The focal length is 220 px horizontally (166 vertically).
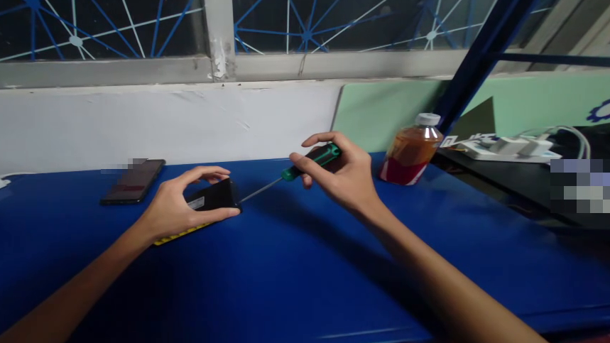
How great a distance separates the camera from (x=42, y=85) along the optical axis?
28.9cm

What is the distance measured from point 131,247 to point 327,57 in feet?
1.91

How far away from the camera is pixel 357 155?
0.26m

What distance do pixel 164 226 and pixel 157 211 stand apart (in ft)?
0.07

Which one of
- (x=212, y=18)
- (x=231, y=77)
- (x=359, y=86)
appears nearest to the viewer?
(x=212, y=18)

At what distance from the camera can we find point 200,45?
357mm

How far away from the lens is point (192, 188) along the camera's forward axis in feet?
1.08

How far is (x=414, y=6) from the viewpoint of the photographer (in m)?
0.48

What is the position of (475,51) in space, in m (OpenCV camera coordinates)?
(0.303, -0.294, 0.459)

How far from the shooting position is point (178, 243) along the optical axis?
296mm

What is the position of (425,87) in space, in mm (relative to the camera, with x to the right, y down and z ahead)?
(252, -244, 530)

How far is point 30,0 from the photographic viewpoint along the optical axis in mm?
195

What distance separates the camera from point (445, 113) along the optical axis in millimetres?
580

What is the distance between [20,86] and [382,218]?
70.9 centimetres

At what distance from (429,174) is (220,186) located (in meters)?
0.62

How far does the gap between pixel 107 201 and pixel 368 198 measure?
1.365 ft

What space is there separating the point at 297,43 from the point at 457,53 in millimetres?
417

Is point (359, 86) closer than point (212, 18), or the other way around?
point (212, 18)

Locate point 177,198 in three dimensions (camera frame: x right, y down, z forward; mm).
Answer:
(-147, 45, 237)

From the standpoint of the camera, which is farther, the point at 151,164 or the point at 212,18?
the point at 151,164

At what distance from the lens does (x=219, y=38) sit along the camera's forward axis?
1.142 ft

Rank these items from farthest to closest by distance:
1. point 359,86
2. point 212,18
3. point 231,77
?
point 359,86, point 231,77, point 212,18
